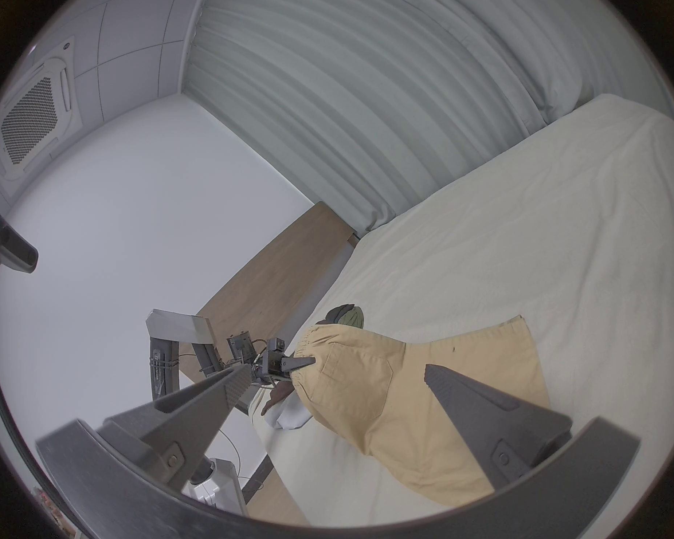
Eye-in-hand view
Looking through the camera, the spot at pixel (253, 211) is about 1.26 metres away.
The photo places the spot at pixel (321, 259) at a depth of 1.34 metres.
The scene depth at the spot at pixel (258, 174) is 1.37 metres.
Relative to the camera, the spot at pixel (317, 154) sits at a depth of 1.25 metres.
